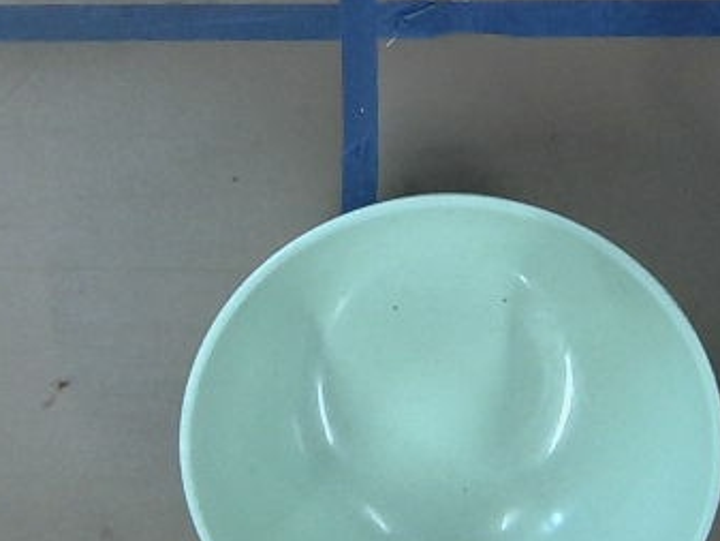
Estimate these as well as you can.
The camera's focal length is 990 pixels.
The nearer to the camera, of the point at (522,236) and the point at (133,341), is the point at (522,236).
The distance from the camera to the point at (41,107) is 284 mm.
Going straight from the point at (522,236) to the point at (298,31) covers 83 mm.
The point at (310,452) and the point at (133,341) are 63 mm apart.
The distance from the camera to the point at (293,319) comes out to 277 mm.
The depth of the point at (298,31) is 269 mm.
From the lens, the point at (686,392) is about 243 mm away.
